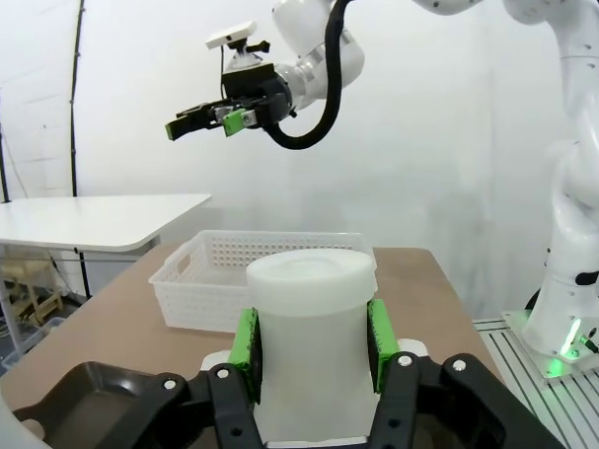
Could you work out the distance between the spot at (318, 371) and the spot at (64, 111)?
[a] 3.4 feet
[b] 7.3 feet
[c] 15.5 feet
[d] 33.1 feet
[b]
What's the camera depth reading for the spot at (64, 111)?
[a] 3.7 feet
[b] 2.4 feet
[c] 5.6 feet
[c]
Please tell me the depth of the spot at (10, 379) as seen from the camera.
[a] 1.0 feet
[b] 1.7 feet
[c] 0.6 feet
[a]
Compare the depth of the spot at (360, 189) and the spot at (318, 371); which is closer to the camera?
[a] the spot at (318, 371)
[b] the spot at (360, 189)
[a]
